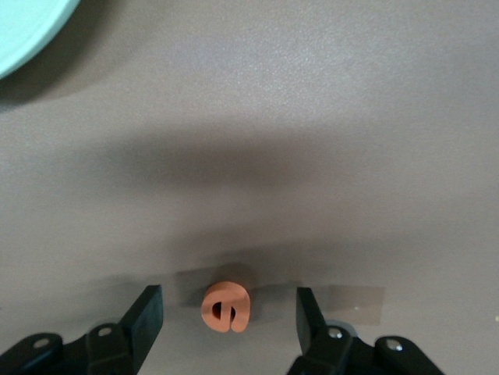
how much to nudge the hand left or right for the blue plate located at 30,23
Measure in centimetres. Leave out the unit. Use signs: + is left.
+7.9
